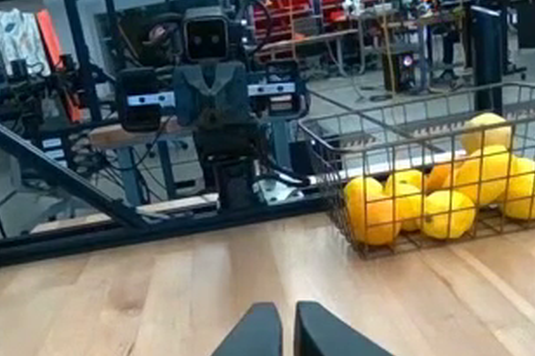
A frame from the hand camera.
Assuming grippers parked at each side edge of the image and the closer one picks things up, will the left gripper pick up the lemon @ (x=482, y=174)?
no

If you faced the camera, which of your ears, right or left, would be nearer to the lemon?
left

